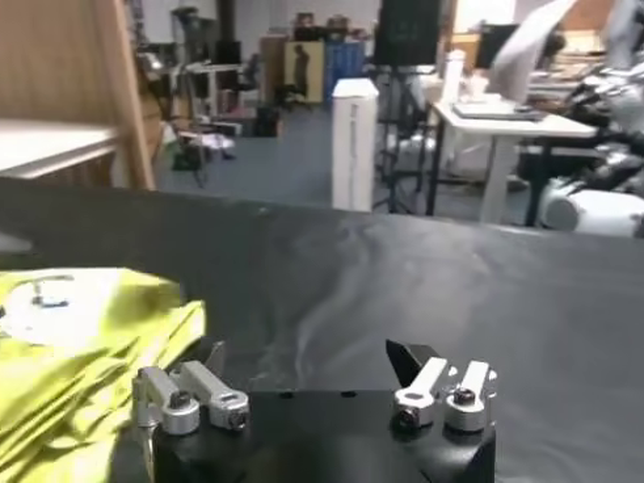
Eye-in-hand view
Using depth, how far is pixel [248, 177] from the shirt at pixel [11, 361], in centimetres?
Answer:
It comes to 344.4 centimetres.
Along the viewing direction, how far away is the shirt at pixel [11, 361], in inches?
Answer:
Estimated at 9.5 inches.
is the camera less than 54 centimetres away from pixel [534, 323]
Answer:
Yep.
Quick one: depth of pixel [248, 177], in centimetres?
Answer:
Looks like 360.4 centimetres.
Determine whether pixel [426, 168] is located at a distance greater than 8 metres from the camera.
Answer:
Nope.
